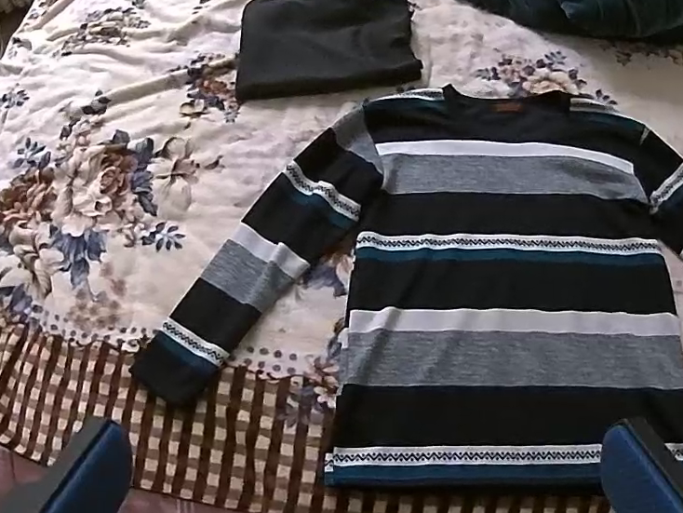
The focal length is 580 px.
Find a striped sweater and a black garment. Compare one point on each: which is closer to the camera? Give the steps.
Striped sweater: pixel (511, 320), depth ≈ 75.2 cm
Black garment: pixel (304, 43), depth ≈ 103.1 cm
Comparison: 75.2 < 103.1
Closer: striped sweater
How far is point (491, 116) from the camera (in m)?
0.943
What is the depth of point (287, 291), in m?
0.813
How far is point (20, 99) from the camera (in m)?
1.095
